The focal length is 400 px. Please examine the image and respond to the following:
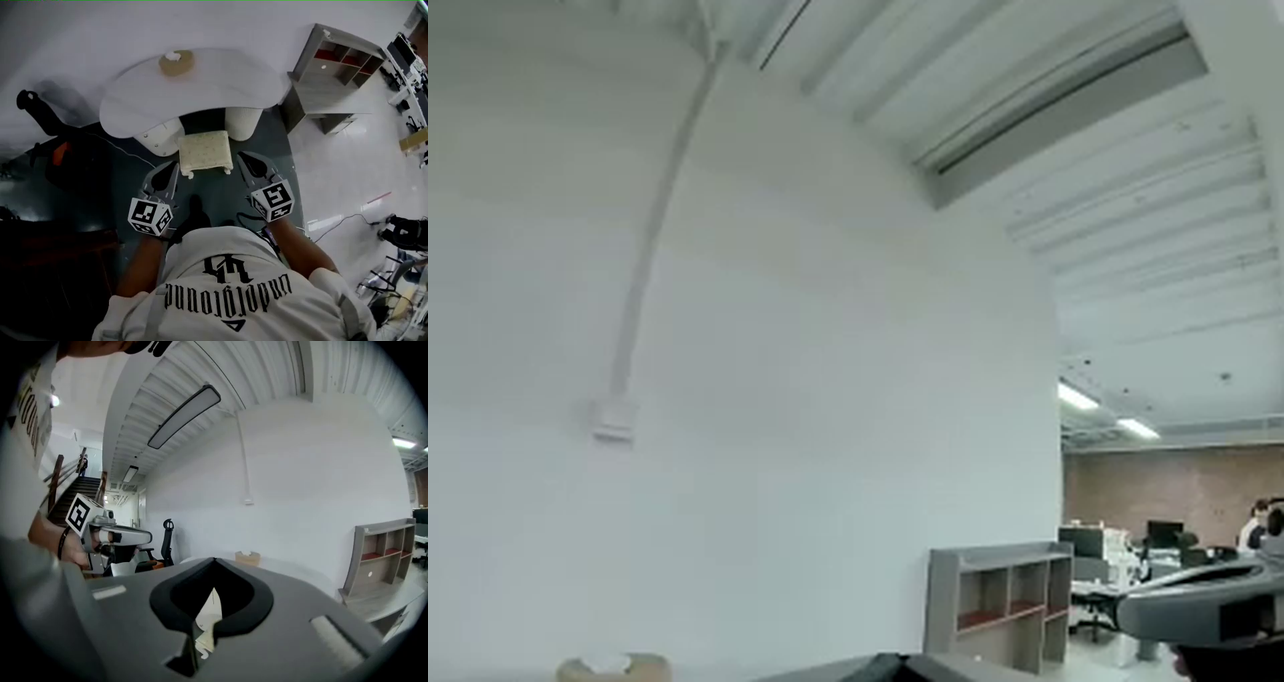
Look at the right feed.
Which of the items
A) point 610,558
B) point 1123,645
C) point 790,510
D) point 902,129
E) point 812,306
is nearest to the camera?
point 610,558

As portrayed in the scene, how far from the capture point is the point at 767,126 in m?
1.352

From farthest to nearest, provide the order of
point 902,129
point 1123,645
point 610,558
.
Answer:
point 1123,645 → point 902,129 → point 610,558

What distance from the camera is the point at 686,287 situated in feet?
3.443

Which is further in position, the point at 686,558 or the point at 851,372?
the point at 851,372

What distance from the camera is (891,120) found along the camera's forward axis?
5.181ft

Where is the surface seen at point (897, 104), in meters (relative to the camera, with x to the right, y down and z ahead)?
(0.139, -0.897, 1.503)

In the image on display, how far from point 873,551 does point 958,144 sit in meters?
1.584

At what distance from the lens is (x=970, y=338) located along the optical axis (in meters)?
1.674

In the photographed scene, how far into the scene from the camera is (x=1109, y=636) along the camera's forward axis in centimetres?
284.4

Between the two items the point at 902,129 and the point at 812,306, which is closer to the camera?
the point at 812,306

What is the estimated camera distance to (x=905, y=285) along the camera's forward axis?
1512 mm

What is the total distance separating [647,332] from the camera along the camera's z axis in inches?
37.72

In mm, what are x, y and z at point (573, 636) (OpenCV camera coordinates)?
(-653, 593, 629)

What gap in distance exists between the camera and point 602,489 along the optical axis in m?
0.787

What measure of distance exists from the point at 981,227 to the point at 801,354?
1.227 m

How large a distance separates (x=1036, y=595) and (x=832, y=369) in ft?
4.392

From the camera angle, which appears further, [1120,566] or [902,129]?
[1120,566]

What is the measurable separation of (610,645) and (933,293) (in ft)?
5.046

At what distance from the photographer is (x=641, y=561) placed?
2.542 feet

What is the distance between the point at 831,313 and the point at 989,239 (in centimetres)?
107.5

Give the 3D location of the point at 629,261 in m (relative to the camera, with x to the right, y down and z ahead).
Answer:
(-0.562, -0.221, 0.982)

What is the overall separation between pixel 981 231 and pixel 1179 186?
909 millimetres
